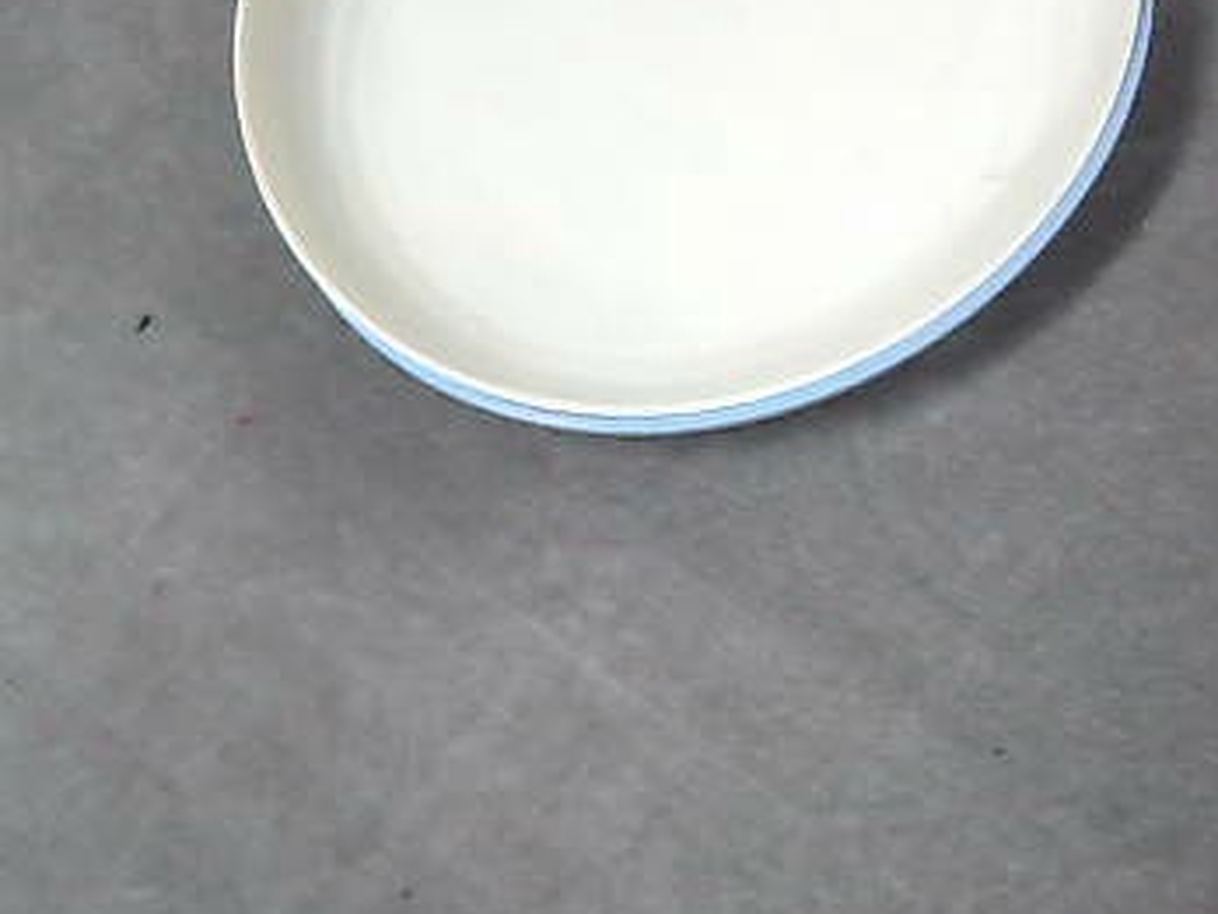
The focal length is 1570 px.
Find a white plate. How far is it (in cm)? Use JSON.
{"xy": [687, 82], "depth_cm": 37.7}
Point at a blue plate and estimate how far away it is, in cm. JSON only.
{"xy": [747, 414], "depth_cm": 33.6}
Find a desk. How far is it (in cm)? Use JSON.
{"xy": [845, 803], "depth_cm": 32.2}
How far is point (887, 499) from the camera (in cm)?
33.8
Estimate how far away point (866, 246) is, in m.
0.35
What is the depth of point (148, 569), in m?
0.39
